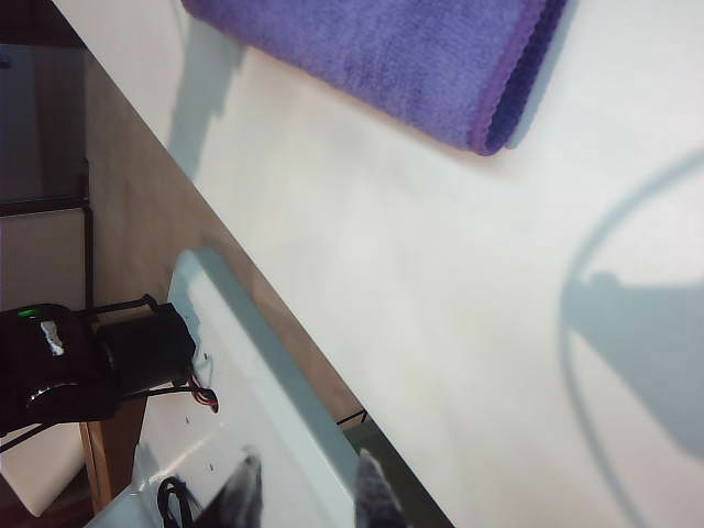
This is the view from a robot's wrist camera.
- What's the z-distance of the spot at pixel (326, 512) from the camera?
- around 0.311 m
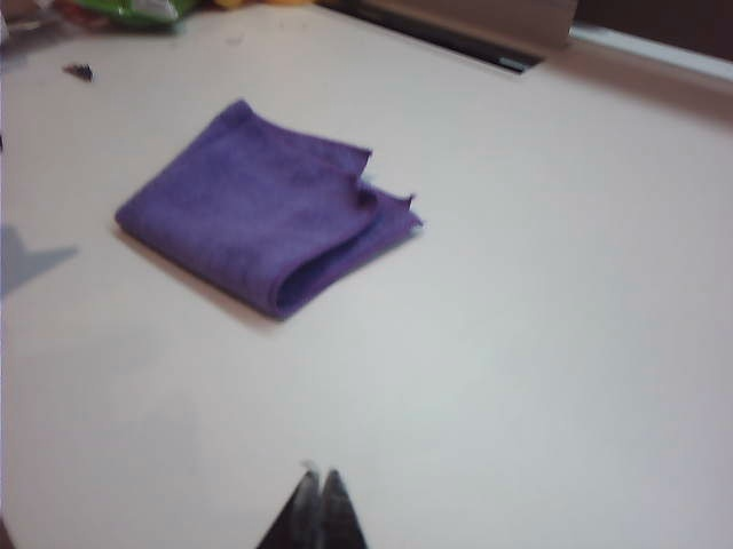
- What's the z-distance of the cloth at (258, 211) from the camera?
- around 0.377 m
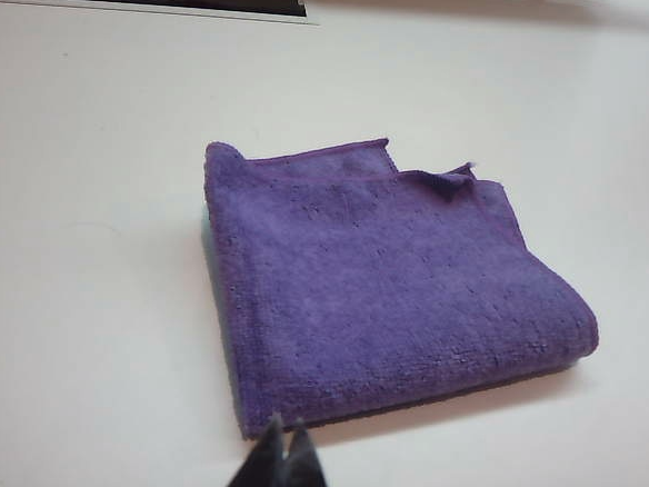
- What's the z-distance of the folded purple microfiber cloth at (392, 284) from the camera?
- around 0.236 m
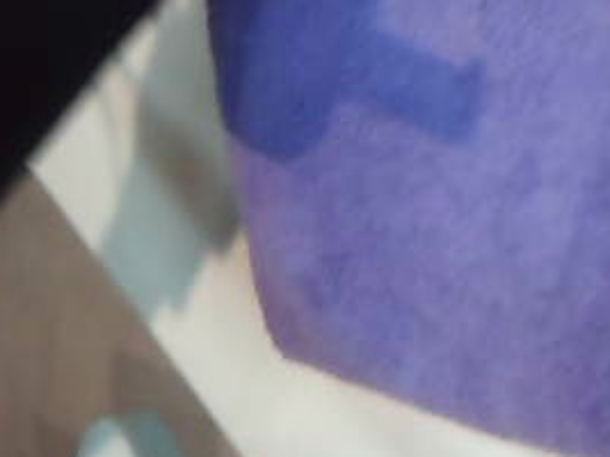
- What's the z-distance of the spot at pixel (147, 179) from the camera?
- around 0.372 m
